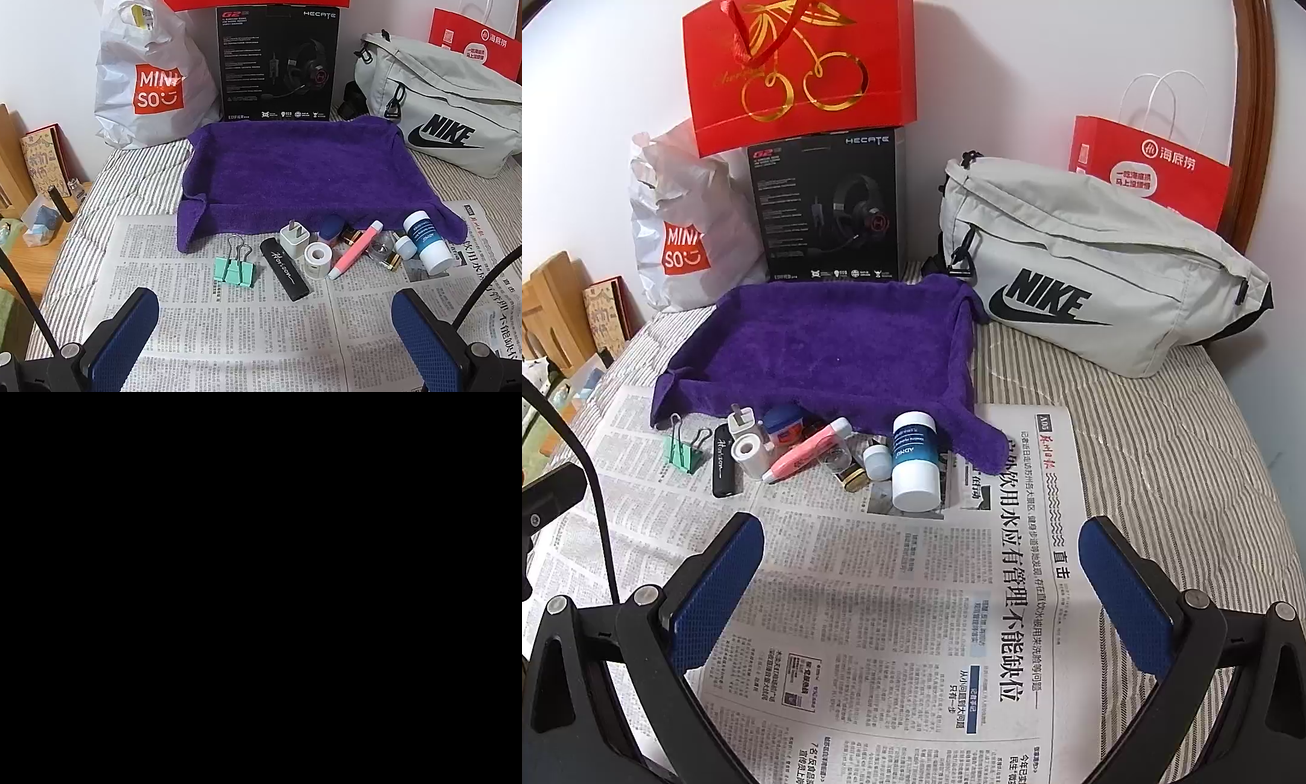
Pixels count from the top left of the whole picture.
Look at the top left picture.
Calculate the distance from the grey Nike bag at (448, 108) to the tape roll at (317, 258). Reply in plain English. roughly 355 mm
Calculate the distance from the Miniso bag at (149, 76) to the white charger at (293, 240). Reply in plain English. roughly 343 mm
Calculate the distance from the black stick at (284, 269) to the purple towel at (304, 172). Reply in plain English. roughly 176 mm
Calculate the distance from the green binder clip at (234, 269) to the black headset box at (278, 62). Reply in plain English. roughly 364 mm
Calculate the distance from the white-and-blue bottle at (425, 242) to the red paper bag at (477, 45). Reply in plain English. roughly 471 mm
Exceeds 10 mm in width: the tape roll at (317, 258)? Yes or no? yes
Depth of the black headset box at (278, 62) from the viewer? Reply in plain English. It's roughly 446 mm from the lens.
